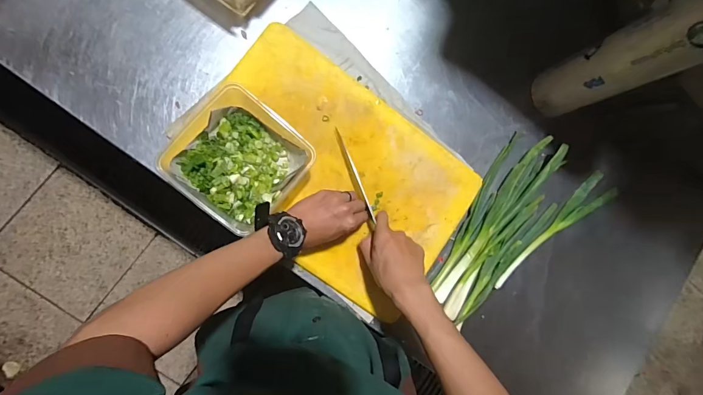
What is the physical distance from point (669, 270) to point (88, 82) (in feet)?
3.411

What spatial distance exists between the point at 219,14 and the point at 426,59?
1.152 ft

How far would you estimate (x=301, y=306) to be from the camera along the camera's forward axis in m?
0.512

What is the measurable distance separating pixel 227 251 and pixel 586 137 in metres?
0.658

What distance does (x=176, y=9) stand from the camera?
21.91 inches

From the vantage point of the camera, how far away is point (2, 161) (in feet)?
3.862

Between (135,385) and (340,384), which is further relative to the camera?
(340,384)

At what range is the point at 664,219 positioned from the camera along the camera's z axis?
0.668 m

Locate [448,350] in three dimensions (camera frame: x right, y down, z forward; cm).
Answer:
(11.4, 18.1, 42.4)

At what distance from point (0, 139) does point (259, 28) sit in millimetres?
1172

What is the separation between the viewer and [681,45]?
42.0cm

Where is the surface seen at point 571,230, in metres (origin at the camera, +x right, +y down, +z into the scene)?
(0.401, 0.060, 0.656)

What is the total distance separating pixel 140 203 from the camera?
123.7cm

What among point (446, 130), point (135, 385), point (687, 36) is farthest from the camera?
point (446, 130)

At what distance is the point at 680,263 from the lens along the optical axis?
2.229 ft

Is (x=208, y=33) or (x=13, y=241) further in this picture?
(x=13, y=241)

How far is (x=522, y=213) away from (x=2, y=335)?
154.6 cm

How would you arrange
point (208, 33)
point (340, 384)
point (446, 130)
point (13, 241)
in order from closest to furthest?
point (340, 384), point (208, 33), point (446, 130), point (13, 241)

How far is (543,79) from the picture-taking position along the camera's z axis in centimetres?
62.2

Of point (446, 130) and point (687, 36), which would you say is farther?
point (446, 130)

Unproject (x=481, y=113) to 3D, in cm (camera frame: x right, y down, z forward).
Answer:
(23.3, -15.0, 64.5)

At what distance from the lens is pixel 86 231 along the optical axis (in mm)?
1213

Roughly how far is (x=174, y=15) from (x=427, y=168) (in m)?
0.467
